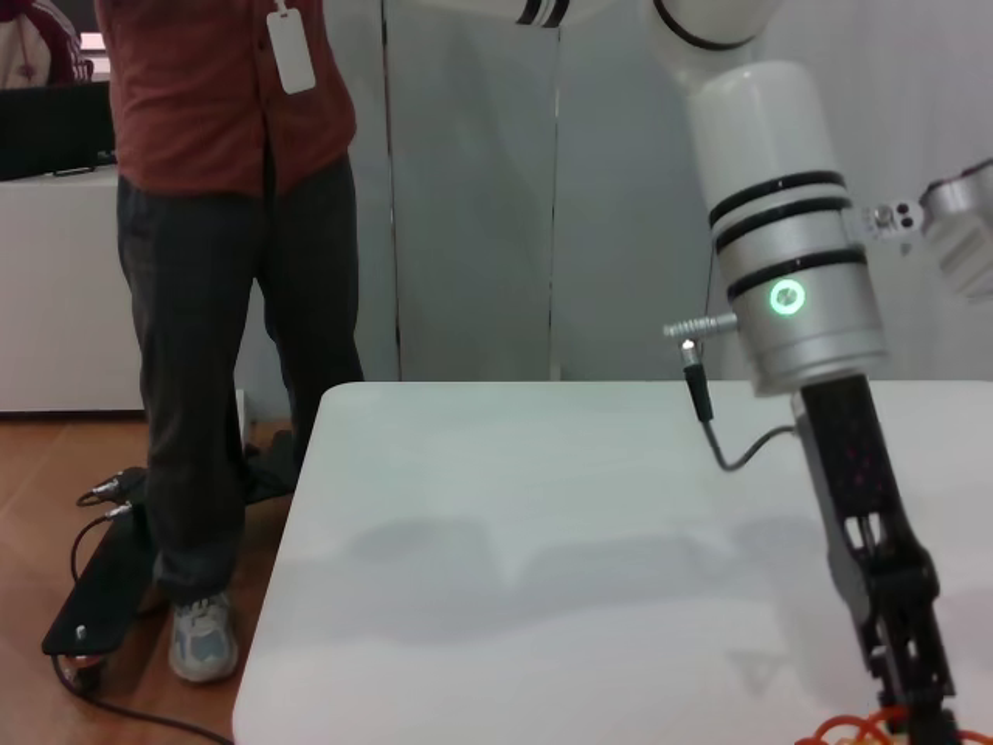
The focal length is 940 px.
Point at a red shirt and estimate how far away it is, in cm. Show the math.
Location: (197, 100)
Edges: (112, 97), (348, 97)
Span in the image = 348 - 112 = 236 px
Actual span ~ 30.6 cm
Distance from the camera = focal length * actual span / span in the image = 940 * 30.6 / 236 = 121.9 cm
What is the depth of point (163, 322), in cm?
121.4
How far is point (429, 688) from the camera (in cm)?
46.0
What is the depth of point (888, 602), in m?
0.374
